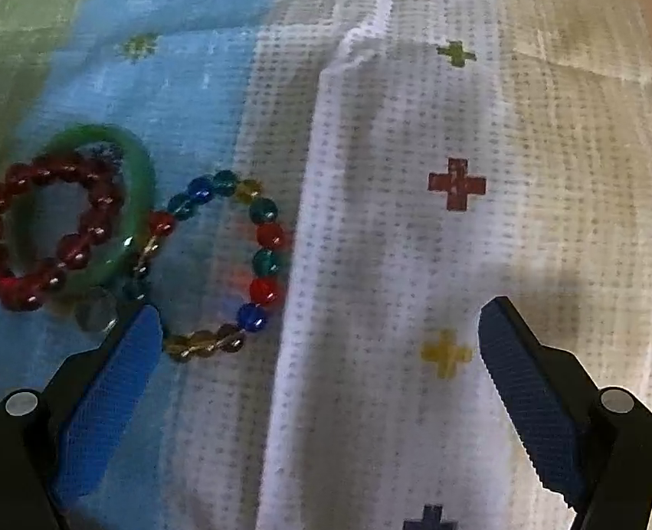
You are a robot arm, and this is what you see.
camera range to the spot at pixel (597, 461): 6.8 cm
the spot at pixel (489, 116) camera depth: 16.4 cm
lens-to-spot at pixel (105, 328) distance: 15.8 cm
camera range to the spot at pixel (380, 125): 16.7 cm
the spot at pixel (333, 143) depth from viewpoint: 16.7 cm
range to the spot at pixel (565, 223): 15.2 cm
lens-to-spot at pixel (375, 479) distance: 13.7 cm
